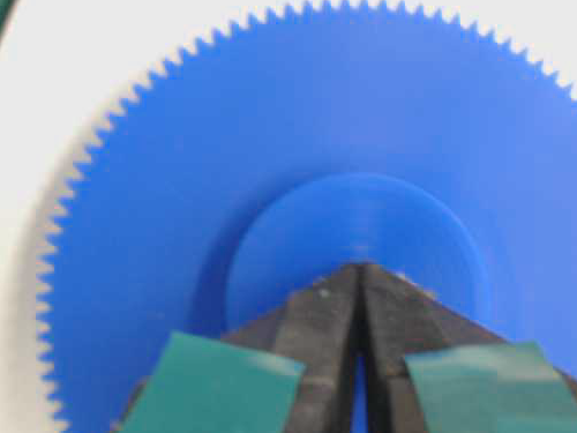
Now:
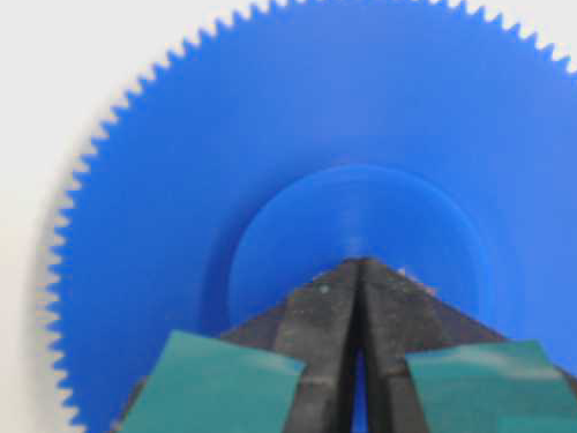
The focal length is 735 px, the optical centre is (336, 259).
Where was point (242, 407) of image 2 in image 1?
moved
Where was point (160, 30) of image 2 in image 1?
out of view
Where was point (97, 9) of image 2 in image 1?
out of view
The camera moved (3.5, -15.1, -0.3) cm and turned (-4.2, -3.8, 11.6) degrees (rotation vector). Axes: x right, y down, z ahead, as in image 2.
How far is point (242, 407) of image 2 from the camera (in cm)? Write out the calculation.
Same point in image 1: it moved, so can't triangulate
Depth ≈ 7.5 cm
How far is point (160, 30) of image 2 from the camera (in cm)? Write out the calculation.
Same point in image 1: out of view, so can't triangulate
Depth ≈ 14.4 cm
